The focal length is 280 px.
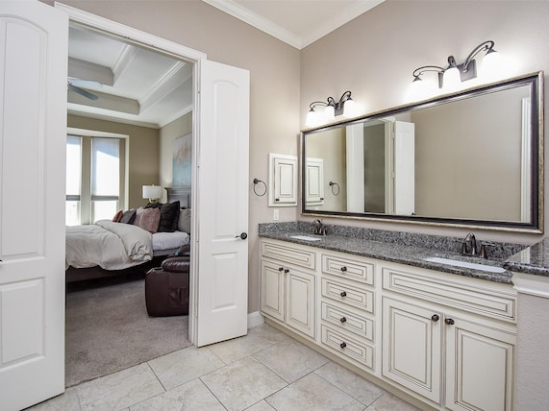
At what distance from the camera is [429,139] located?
2.03 m

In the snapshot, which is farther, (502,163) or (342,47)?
(342,47)

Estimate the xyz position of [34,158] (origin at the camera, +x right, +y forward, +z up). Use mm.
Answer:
(-1409, 1681, 274)

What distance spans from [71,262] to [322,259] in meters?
3.14

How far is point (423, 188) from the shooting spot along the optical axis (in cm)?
206

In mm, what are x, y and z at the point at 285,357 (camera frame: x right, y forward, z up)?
(86, 2188, -1193)

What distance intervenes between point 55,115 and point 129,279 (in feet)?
10.3

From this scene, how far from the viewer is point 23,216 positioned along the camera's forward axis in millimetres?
1649

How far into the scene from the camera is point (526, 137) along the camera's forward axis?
1.58 meters

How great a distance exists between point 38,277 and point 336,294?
1900 millimetres

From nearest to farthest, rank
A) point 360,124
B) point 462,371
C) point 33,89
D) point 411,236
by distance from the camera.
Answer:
point 462,371
point 33,89
point 411,236
point 360,124

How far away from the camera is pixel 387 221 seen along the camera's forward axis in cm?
227

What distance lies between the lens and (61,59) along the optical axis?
1.75 meters

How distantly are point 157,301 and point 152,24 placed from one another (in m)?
2.50

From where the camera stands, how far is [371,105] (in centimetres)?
242

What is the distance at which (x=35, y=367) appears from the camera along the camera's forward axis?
170 centimetres

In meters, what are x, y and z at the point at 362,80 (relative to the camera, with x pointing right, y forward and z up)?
(0.80, 2.49, 1.12)

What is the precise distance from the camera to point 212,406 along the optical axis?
1668 mm

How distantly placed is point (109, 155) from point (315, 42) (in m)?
5.51

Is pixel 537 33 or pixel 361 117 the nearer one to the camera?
pixel 537 33

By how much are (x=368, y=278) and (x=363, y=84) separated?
1.71 metres

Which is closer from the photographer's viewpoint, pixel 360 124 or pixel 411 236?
pixel 411 236

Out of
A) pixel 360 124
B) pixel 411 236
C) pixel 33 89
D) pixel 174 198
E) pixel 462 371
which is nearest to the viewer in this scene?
pixel 462 371
